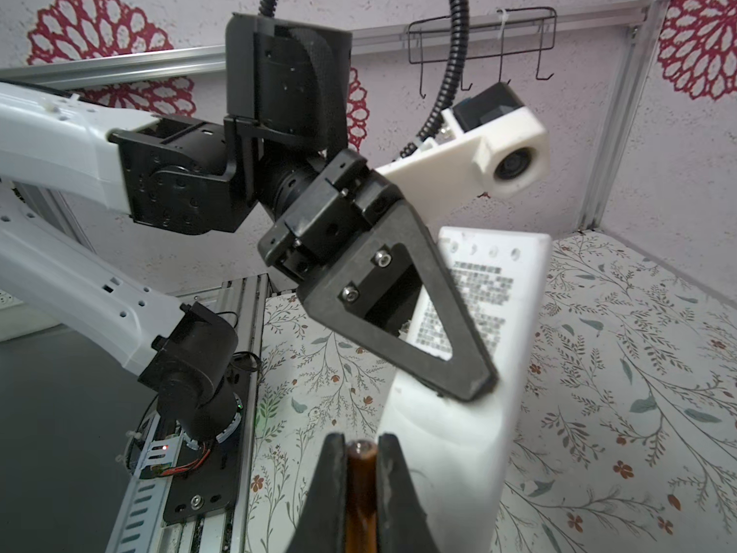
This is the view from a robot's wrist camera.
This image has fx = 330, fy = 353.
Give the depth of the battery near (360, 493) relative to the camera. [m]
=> I'd say 0.089 meters.
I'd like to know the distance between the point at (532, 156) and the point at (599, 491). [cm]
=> About 33.4 centimeters, straight-line.
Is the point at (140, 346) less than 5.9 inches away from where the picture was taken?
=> No
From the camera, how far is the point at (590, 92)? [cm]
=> 62.7 centimeters.
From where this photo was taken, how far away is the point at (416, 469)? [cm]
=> Depth: 12.2 centimeters.
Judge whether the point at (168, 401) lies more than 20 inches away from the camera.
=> No
